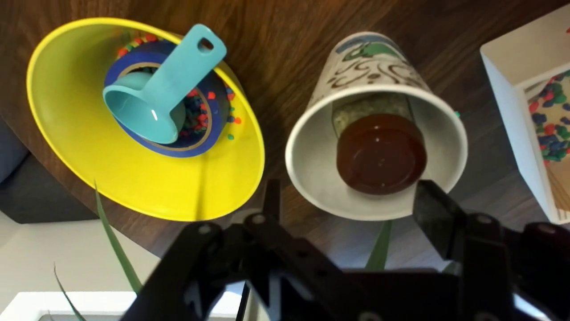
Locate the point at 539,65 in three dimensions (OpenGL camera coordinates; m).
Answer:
(0.141, 0.054, -0.184)

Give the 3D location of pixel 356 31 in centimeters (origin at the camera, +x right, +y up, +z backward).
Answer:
(5.0, 9.4, -23.6)

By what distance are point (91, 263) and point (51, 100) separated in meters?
1.10

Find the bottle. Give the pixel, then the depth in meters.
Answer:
[379, 138], 0.156 meters

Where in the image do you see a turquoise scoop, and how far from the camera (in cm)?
[164, 89], 21.5 cm

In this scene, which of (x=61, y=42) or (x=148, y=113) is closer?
(x=61, y=42)

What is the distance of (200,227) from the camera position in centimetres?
11.1

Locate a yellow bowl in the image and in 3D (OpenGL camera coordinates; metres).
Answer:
[68,127], at (-0.176, 0.027, -0.264)

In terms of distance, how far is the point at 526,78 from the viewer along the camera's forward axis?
183 mm

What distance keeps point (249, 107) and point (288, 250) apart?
5.28 inches

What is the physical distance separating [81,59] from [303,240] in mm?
233

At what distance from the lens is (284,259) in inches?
3.57

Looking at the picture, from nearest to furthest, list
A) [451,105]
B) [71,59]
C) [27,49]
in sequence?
[71,59] < [451,105] < [27,49]

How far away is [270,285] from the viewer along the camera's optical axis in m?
0.10

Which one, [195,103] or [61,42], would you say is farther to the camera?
[195,103]

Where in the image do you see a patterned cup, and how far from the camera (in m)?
(374, 74), 0.158 m

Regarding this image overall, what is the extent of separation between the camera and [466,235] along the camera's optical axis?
0.343 ft

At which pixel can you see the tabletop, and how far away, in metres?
[276,40], 0.249 metres

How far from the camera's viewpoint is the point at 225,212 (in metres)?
0.28

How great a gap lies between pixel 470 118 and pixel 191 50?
0.722ft

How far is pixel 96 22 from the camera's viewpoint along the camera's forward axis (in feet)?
0.62

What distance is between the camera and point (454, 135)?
0.15 m

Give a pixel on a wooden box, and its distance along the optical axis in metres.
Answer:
(529, 54), 0.195 metres
